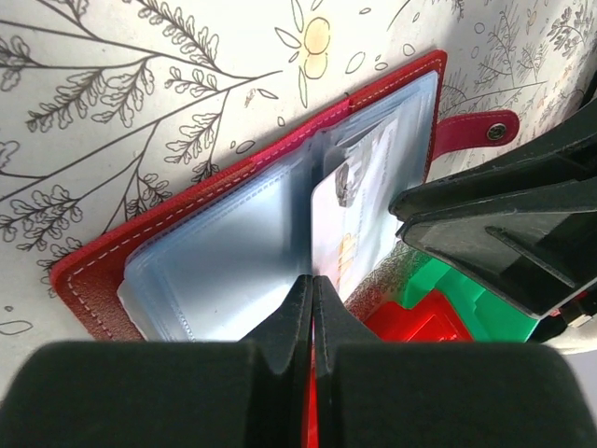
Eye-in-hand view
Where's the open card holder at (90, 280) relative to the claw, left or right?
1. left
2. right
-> 1
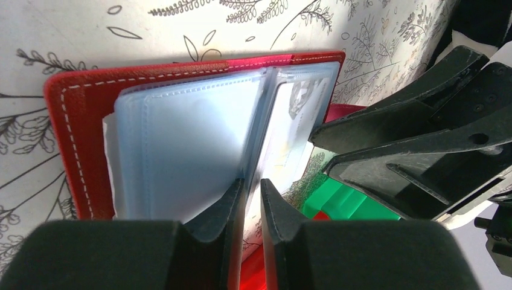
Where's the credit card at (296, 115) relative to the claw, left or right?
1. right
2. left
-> 1
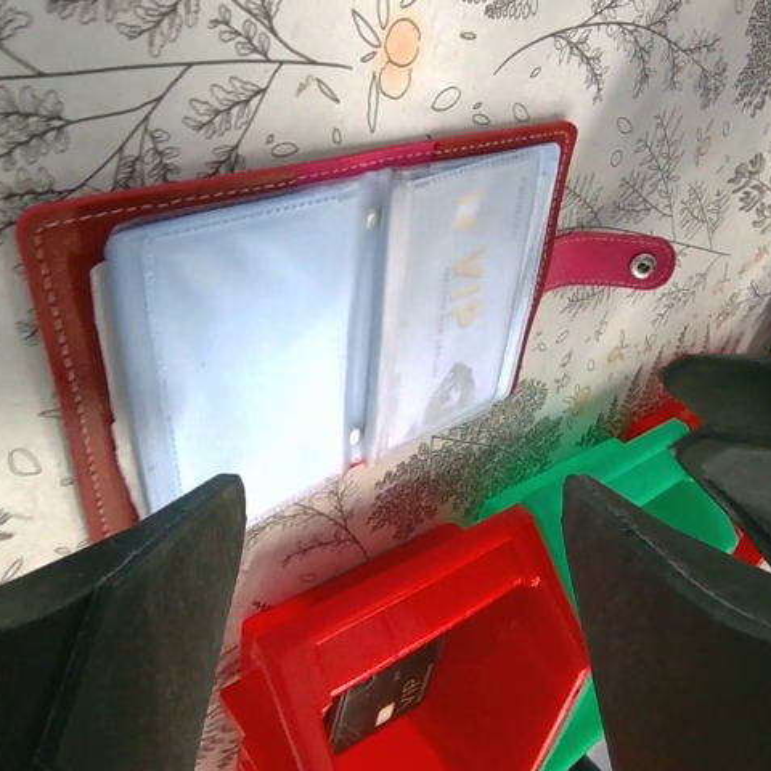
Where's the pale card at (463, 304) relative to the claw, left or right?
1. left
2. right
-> 2
